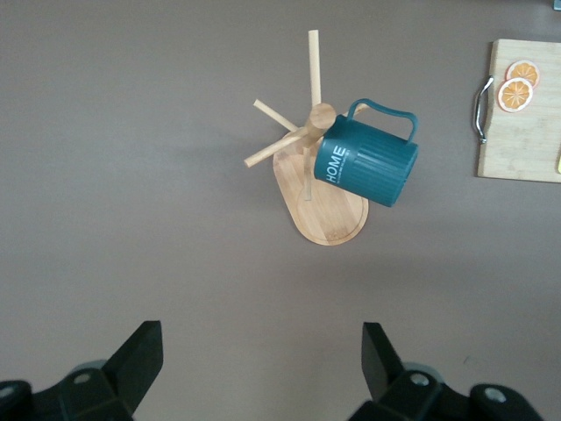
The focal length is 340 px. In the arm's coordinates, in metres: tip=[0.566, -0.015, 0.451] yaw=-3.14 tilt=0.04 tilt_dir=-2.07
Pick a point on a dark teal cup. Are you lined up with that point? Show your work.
Dark teal cup: at (363, 160)
Spot straight below the gripper: (272, 236)
Error right in the picture ≈ 0.101 m
Error up in the picture ≈ 0.109 m
Picture right, in the arm's axes = (cos(yaw), sin(yaw)) = (cos(-3.14), sin(-3.14)) = (-1.000, -0.002)
Picture up, in the arm's axes = (-sin(yaw), cos(yaw)) = (0.002, -1.000)
Move = error right × picture right + error up × picture up = 0.101 × (-1.000, -0.002) + 0.109 × (0.002, -1.000) = (-0.101, -0.109) m
Goal = tip + move = (0.566, -0.015) + (-0.101, -0.109) = (0.465, -0.124) m
Length of the move = √((-0.101)² + (-0.109)²) = 0.149 m
Lined up (within 0.02 m)? 0.149 ≥ 0.02, so no
